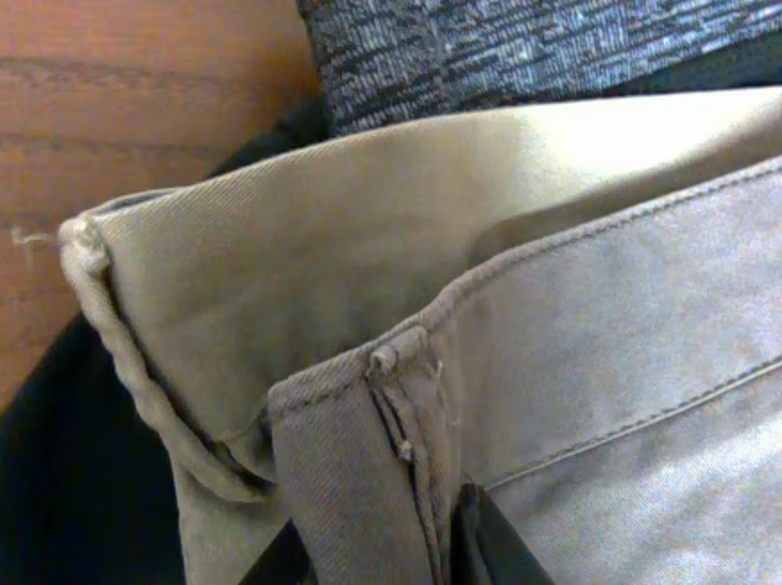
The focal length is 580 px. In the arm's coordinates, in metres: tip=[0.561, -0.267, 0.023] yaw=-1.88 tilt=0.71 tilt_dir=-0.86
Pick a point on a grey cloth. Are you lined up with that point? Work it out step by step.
Grey cloth: at (686, 374)
Where the gripper would land if lowered straight down: (396, 532)
Error right in the image: about 0.067 m
Error up in the image: about 0.028 m
Image right, in the arm's axes = (cos(yaw), sin(yaw)) = (cos(-1.88), sin(-1.88)) = (-0.304, -0.953)
Image up, in the arm's axes = (-sin(yaw), cos(yaw)) = (0.953, -0.304)
Move = error right * image right + error up * image up = 0.067 * (-0.304, -0.953) + 0.028 * (0.953, -0.304) = (0.006, -0.072) m
Goal = tip + move = (0.561, -0.267) + (0.006, -0.072) = (0.567, -0.339) m
Length of the move = sqrt(0.006^2 + (-0.072)^2) = 0.072 m
Lined up (within 0.02 m)? 0.072 >= 0.02, so no
